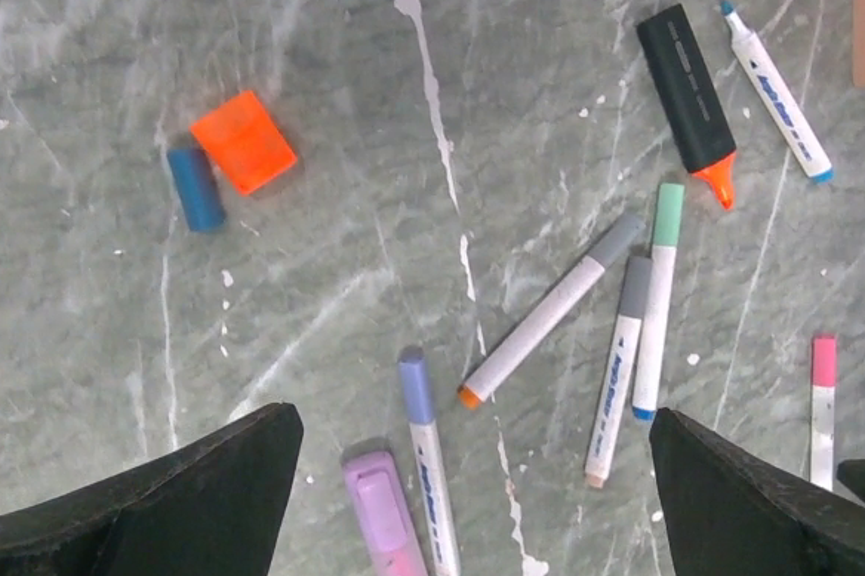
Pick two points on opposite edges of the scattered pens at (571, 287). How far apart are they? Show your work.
Real span ≈ 12.2 cm
Edge pixels: (464, 401), (640, 215)
Span in the image = √((640 - 464)² + (401 - 215)²) = 256 px
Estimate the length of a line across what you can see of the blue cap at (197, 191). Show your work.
Real span ≈ 3.7 cm
Edge pixels: (181, 138), (209, 231)
Span in the image = √((209 - 181)² + (231 - 138)²) = 97 px
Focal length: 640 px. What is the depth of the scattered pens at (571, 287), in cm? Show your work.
Distance = focal length · real span / span in the image = 640 · 12.2 / 256 = 30.5 cm
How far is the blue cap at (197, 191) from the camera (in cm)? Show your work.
Distance = focal length · real span / span in the image = 640 · 3.7 / 97 = 24.4 cm
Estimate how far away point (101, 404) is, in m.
0.25
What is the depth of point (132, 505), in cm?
8.5
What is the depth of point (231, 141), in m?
0.24
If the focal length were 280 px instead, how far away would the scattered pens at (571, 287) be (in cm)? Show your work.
Distance = focal length · real span / span in the image = 280 · 12.2 / 256 = 13.3 cm
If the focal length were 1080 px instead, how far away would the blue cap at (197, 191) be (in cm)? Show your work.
Distance = focal length · real span / span in the image = 1080 · 3.7 / 97 = 41.2 cm
